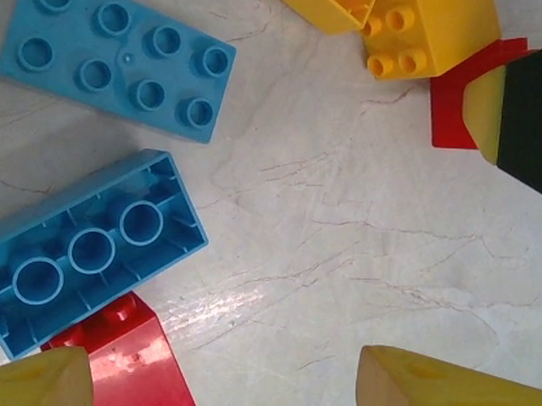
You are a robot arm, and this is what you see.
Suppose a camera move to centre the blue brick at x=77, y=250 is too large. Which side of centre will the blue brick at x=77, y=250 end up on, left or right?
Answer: Right
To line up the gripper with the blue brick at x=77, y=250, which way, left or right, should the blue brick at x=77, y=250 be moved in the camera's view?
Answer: Right
